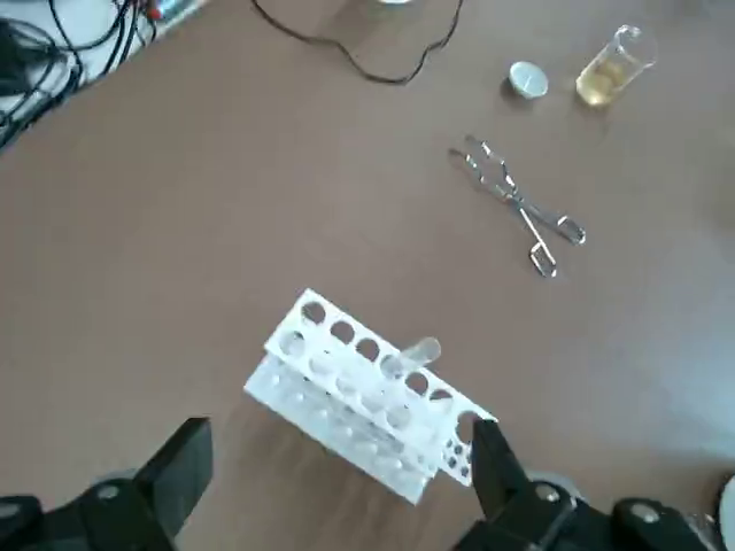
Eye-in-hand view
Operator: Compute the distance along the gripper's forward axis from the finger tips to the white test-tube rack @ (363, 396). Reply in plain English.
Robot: 9.2 inches more.
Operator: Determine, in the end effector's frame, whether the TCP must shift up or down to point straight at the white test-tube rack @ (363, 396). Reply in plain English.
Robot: The gripper should go down.
